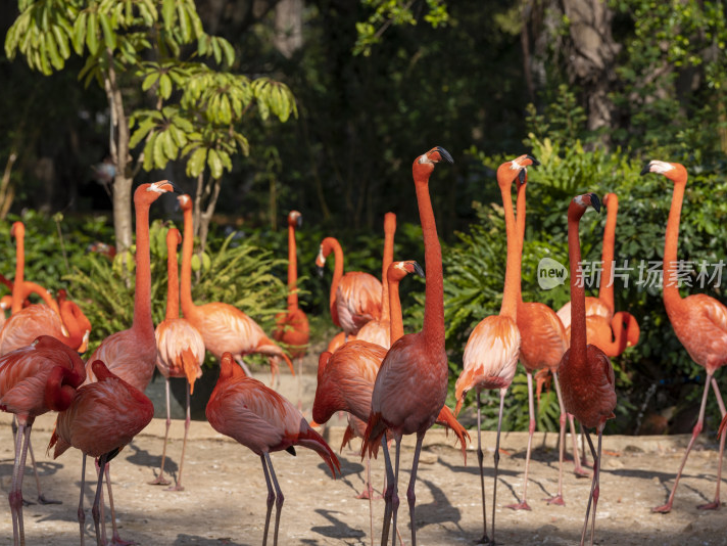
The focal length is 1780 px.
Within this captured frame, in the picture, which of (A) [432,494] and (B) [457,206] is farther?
(B) [457,206]

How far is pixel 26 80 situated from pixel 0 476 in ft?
47.6

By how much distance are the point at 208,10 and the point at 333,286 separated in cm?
683

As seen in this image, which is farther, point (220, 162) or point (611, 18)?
point (611, 18)

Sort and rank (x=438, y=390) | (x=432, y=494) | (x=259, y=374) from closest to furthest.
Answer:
(x=438, y=390) → (x=432, y=494) → (x=259, y=374)

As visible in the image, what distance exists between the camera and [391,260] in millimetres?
11868

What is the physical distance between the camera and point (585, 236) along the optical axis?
14063 millimetres

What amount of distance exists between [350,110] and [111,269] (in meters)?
11.1

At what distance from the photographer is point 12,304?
1414 centimetres

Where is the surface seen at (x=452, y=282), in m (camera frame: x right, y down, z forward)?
(0.72, 0.08, 14.39)

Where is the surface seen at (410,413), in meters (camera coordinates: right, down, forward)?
(0.20, 0.58, 7.34)

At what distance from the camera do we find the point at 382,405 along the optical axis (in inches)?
292

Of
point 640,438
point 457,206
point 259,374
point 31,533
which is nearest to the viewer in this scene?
point 31,533

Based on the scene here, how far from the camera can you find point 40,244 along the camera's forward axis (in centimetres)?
1934

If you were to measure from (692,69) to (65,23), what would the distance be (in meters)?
8.30

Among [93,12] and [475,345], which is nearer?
[475,345]

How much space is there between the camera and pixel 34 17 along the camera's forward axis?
41.6 ft

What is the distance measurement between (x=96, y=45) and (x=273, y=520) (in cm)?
458

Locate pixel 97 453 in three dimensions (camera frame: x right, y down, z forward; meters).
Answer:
(-1.16, 0.79, 7.77)

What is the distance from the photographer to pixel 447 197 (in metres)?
25.9

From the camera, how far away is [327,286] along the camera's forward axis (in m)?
21.0

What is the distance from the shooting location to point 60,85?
24.7m

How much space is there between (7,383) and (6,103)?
17512 mm
